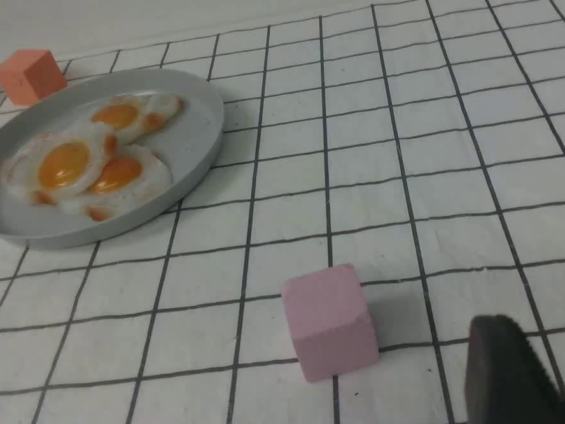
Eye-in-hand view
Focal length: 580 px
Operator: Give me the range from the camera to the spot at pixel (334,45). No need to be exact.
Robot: Estimated at 48 cm.
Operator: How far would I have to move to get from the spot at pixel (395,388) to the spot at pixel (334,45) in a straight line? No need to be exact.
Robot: Estimated: 32 cm.
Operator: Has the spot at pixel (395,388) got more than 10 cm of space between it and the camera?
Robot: yes
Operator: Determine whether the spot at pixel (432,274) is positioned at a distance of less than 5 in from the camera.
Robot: no
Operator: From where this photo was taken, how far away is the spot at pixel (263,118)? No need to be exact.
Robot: Looks like 43 cm.
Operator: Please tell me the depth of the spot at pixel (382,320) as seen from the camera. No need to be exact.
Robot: The depth is 28 cm.
